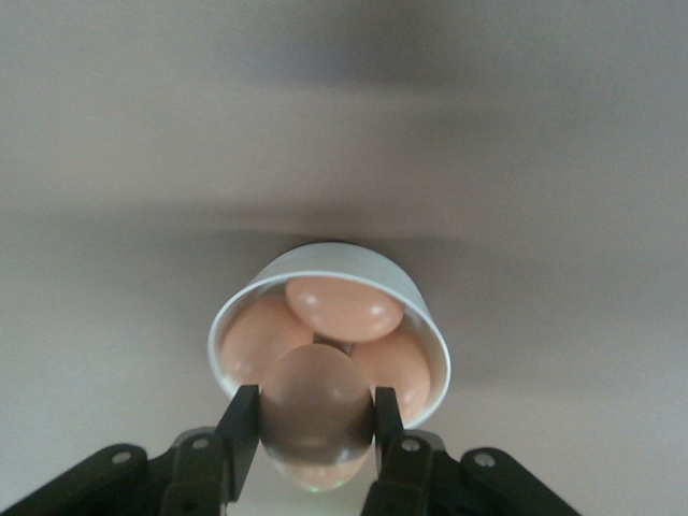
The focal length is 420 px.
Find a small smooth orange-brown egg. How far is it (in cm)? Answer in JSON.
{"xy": [316, 400], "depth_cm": 14.2}
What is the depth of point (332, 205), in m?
0.20
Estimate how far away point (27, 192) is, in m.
0.22
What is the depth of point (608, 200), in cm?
18.9
